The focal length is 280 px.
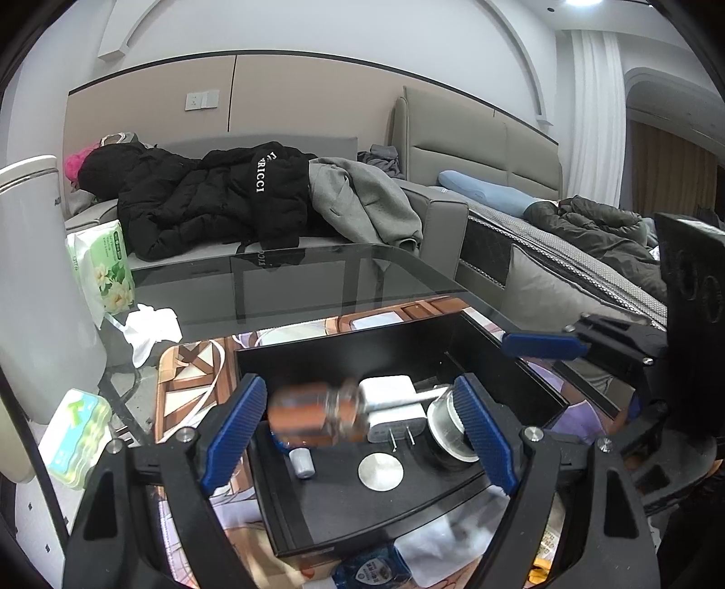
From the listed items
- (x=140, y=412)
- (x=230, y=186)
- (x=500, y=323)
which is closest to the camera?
(x=140, y=412)

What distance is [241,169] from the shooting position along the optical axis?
75.1 cm

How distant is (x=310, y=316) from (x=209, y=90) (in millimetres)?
1368

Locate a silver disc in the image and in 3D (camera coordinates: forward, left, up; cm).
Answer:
(379, 471), at (16.0, -1.3, -11.3)

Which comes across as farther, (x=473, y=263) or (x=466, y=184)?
(x=466, y=184)

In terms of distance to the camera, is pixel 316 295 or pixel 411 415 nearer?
pixel 411 415

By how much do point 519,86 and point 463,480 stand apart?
2.611 m

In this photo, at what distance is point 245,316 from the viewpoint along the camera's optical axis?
1.038ft

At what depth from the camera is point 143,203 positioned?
1.983ft

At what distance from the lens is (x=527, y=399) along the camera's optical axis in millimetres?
158

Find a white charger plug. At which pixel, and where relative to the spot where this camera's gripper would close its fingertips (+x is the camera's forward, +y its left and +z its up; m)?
(395,413), offset (0.048, -0.024, -0.042)

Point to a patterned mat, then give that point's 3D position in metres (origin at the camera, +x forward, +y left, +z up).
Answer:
(190,385), at (0.206, 0.150, -0.075)

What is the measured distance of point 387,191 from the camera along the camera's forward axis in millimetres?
852

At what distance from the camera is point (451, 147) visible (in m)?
1.390

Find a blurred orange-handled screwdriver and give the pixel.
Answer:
[317,415]

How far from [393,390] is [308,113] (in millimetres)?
1434

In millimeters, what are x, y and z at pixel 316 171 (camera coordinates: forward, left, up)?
(778, 136, 398)

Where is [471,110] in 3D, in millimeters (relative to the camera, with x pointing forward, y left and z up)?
(1370, -709, 1218)

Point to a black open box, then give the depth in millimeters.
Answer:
[345, 349], 184 millimeters

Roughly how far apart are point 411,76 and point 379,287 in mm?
1549

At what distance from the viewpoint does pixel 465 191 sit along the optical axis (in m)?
1.206

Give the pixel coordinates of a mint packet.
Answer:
(75,437)

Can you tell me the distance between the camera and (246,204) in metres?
0.707
